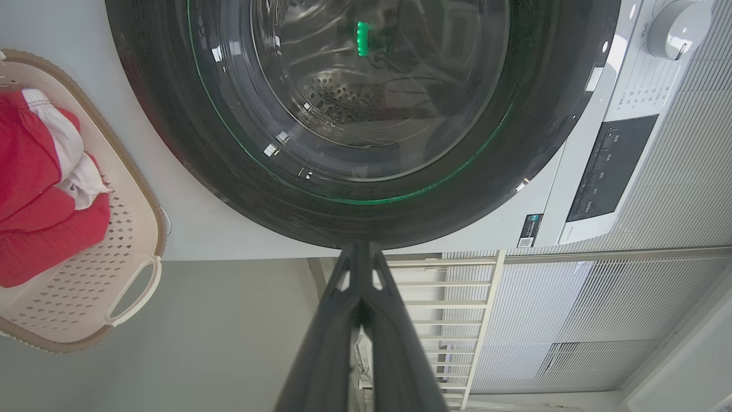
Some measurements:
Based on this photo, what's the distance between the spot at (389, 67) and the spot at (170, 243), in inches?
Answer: 18.2
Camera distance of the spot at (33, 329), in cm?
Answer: 31.1
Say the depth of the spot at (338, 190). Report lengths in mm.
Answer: 404
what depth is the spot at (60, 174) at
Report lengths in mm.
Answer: 343
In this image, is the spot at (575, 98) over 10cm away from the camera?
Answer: yes
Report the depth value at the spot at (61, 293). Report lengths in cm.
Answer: 36.5
